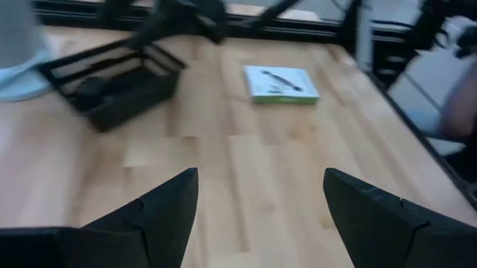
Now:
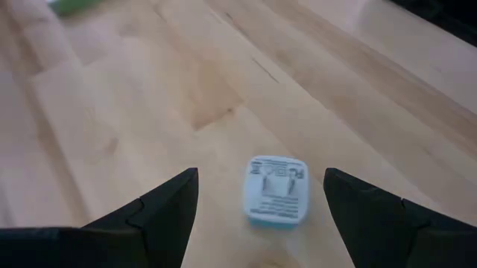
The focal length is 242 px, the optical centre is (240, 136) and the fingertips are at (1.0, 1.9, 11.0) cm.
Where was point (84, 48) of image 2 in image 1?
[264, 132]
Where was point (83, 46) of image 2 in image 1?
[263, 130]
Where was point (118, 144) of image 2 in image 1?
[274, 209]
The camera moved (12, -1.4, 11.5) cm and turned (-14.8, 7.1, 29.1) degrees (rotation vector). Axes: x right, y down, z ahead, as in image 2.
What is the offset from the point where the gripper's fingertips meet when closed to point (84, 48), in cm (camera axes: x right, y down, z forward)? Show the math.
Match in image 1: (264, 132)
Lens distortion: small
With the camera's turn undone = (264, 132) rotated by (14.8, -7.1, -29.1) degrees = (214, 66)
Disparity in x = 214 - 84 = 130 px
Pixels from centre = 214 - 240 = -26 px
Depth = (focal length * move right - pixels from centre * move ahead) / disparity = (242 * 12 - (-26) * 11.5) / 130 = (2904 - (-299)) / 130 = 3203 / 130 = 24.6 cm
Right of the camera: about -16.1 cm
Down from the camera: about -9.0 cm
From the fingertips = (right, down, depth) - fingertips = (-16.1, -9.0, 24.6) - (1.0, 1.9, 11.0) = (-17.1, -10.9, 13.6) cm
Is that point where the fingertips would close? no
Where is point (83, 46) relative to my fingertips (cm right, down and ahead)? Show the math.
Match in image 1: (263, 130)
Lens distortion: small
With the camera's turn undone = (263, 130) rotated by (14.8, -7.1, -29.1) degrees = (212, 65)
Disparity in x = 212 - 83 = 129 px
Pixels from centre = 212 - 240 = -28 px
Depth = (focal length * move right - pixels from centre * move ahead) / disparity = (242 * 12 - (-28) * 11.5) / 129 = (2904 - (-322)) / 129 = 3226 / 129 = 25.0 cm
Right of the camera: about -16.5 cm
Down from the camera: about -9.4 cm
From the fingertips = (right, down, depth) - fingertips = (-16.5, -9.4, 25.0) - (1.0, 1.9, 11.0) = (-17.5, -11.3, 14.0) cm
Is that point where the fingertips would close? no
